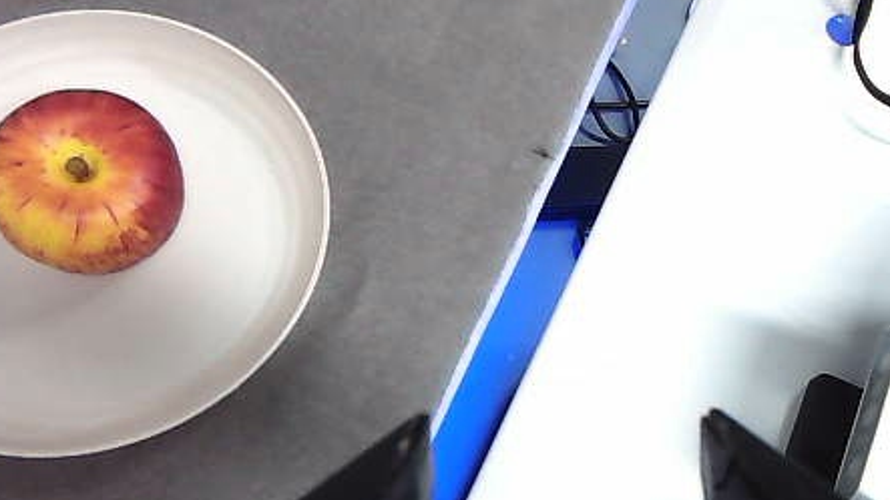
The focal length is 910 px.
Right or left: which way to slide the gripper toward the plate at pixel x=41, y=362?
Left.
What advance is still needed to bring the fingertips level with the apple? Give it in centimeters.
22.9 cm.
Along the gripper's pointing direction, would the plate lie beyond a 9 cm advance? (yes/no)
Yes.
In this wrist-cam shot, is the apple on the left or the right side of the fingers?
Left.
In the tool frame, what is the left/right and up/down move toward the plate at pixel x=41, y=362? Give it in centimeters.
Left: 21.6 cm; down: 10.1 cm.
